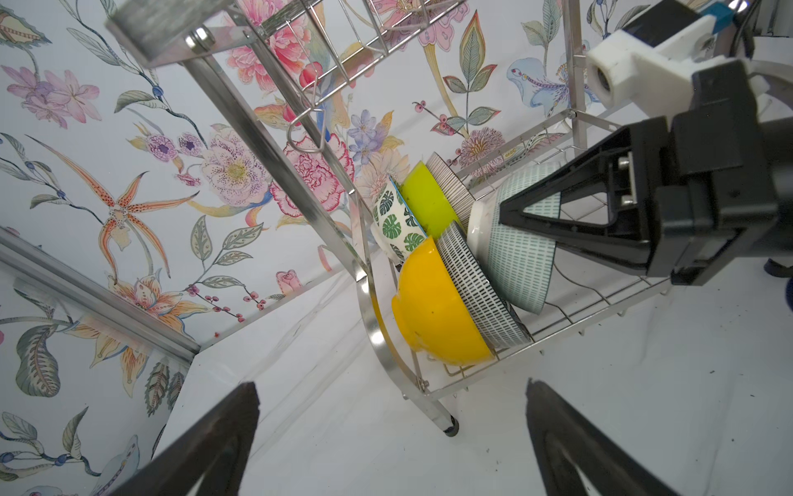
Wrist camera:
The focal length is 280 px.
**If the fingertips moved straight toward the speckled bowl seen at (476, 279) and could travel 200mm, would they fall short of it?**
no

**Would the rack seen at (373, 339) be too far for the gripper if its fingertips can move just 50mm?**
yes

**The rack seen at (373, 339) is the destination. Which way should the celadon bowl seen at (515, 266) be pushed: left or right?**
left

